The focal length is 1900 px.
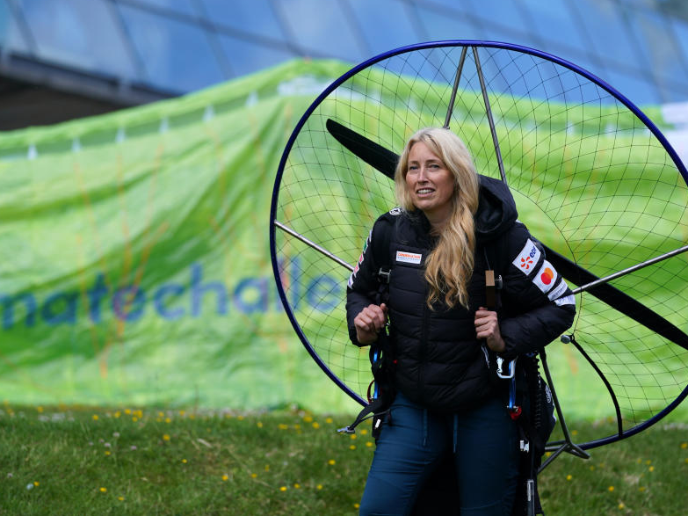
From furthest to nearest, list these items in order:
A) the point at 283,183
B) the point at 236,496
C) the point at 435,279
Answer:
the point at 283,183, the point at 236,496, the point at 435,279

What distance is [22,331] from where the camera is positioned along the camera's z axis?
15.7m

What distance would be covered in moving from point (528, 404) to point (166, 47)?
23.4 metres

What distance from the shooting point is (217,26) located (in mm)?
31012

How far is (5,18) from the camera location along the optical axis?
2777 cm

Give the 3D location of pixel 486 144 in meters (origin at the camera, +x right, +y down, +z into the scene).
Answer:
(1.05, -0.83, 14.00)

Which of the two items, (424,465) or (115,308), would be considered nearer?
(424,465)

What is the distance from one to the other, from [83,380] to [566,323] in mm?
8581

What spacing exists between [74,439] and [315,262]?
12.5 ft

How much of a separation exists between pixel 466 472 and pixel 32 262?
9315mm

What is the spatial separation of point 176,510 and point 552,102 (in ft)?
25.4

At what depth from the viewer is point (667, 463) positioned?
39.0ft

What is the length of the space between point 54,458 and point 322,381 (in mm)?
4345

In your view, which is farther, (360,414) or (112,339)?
(112,339)

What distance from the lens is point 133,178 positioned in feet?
52.8

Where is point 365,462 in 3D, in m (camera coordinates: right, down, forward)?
(0.13, 1.23, 11.46)

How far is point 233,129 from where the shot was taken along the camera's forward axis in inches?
628

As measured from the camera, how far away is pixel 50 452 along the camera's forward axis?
1075 cm

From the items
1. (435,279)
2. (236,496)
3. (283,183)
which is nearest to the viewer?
(435,279)

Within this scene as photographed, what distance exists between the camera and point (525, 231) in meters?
7.35

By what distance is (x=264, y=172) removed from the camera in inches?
618

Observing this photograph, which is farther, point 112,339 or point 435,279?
point 112,339

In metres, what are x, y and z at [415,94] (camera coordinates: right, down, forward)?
(0.58, -1.33, 15.46)
